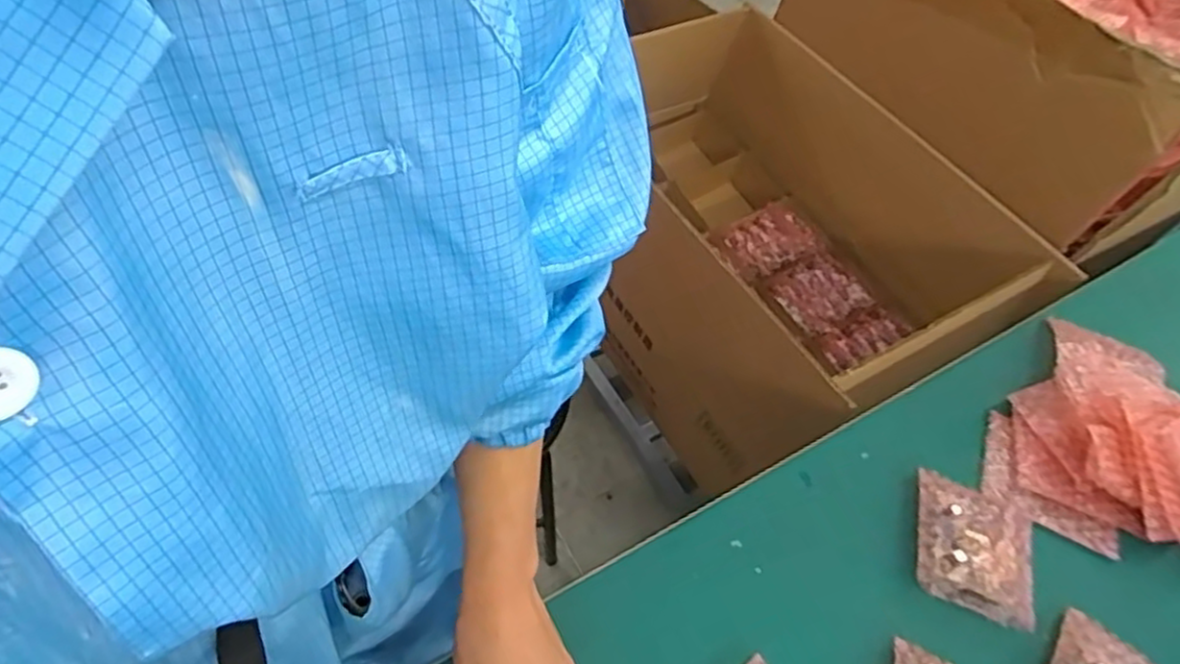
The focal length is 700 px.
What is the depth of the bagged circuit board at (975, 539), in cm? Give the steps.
Edge pixels: (920, 468), (1031, 629)
True size ≈ 16.6 cm
Size in pixels = sqrt((1031 - 920)^2 + (629 - 468)^2) = 196 px
Distance = focal length * true size / size in pixels = 700 * 16.6 / 196 = 59.3 cm
